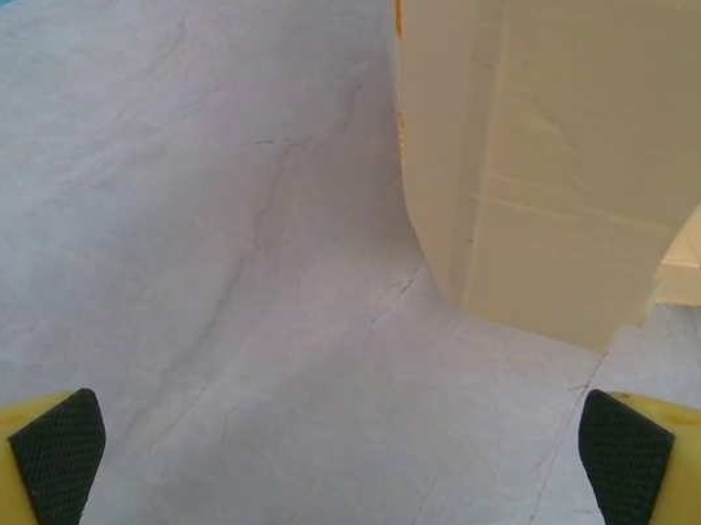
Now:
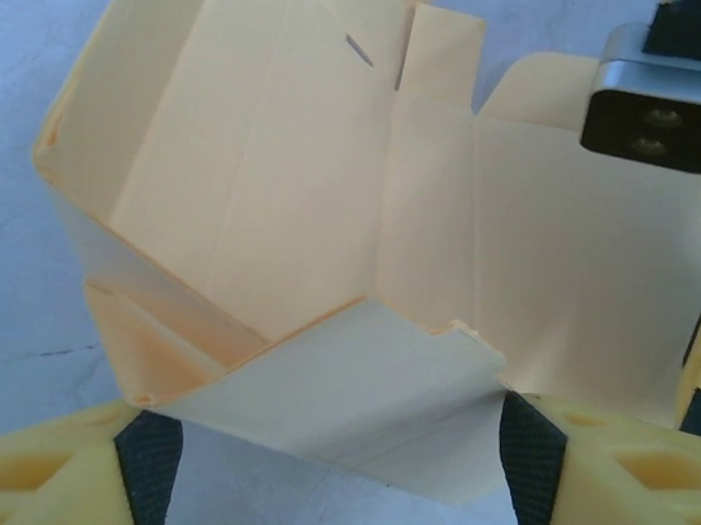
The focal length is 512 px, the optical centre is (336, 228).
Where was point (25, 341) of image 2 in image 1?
[246, 136]
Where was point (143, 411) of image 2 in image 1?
on the gripper
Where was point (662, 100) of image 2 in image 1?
moved
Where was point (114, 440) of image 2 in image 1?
on the gripper
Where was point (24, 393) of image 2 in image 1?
[248, 159]
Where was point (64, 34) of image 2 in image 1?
out of view
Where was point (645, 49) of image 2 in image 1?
moved
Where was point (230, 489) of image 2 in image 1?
[377, 207]
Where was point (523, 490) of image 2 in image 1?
on the gripper
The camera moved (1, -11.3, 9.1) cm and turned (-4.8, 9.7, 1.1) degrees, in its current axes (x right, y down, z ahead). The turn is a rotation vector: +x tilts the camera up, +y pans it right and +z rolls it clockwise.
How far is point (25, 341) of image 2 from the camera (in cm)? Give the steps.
Match in image 1: (246, 136)
Lens distortion: small
Without the rotation = (246, 136) rotated by (4.8, -9.7, -1.1) degrees = (148, 88)
Shift in y = 88 − 341 = -253 px
Pixels from centre = 88 − 228 = -140 px
Depth = (focal length × move down − pixels from centre × move ahead) / shift = (512 × (-11.3) − (-140) × 9.1) / (-253) = (-5785.6 − (-1274)) / (-253) = -4511.6 / (-253) = 17.8 cm
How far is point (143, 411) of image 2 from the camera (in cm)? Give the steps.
Match in image 1: it moves with the camera, so can't triangulate
Depth by eye ≈ 8.1 cm
